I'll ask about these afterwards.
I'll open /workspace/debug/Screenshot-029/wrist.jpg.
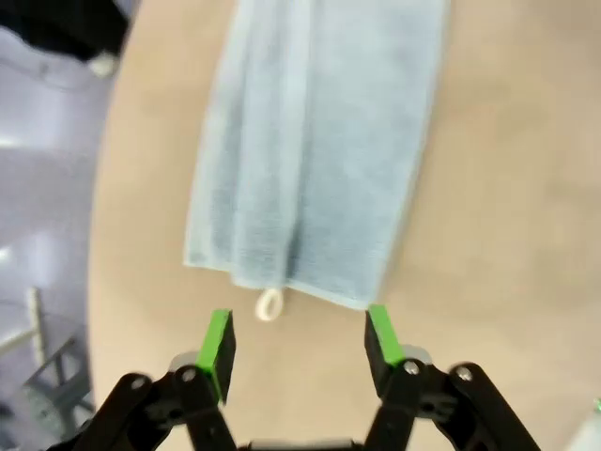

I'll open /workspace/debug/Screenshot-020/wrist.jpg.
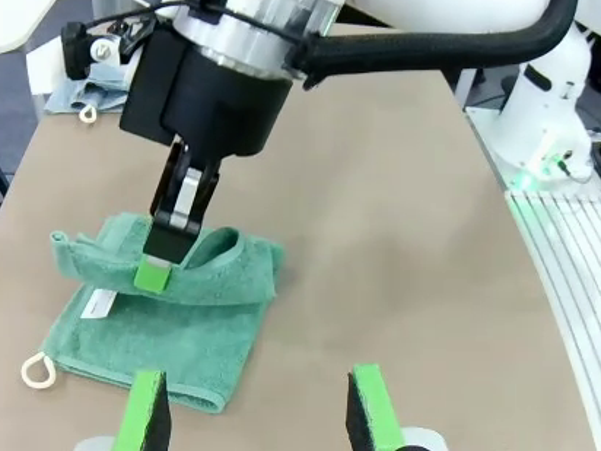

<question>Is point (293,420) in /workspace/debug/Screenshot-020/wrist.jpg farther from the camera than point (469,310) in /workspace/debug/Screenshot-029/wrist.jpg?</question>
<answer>yep</answer>
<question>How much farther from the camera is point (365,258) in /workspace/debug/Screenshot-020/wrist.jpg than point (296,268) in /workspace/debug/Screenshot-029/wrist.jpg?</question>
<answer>27.0cm</answer>
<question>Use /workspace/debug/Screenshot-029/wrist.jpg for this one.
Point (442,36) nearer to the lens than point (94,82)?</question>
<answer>yep</answer>
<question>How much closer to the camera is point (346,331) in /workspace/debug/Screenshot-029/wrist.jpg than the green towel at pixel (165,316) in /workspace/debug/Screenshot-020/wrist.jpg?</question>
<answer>18.5cm</answer>
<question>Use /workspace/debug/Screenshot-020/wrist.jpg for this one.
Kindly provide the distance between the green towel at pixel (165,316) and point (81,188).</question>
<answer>roughly 20.7cm</answer>
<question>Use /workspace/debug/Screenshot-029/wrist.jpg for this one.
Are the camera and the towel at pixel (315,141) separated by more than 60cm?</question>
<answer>nope</answer>
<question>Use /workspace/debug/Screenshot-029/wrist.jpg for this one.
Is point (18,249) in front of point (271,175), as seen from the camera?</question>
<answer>nope</answer>
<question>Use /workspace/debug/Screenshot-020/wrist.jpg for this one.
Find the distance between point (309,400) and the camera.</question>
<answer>roughly 42.1cm</answer>
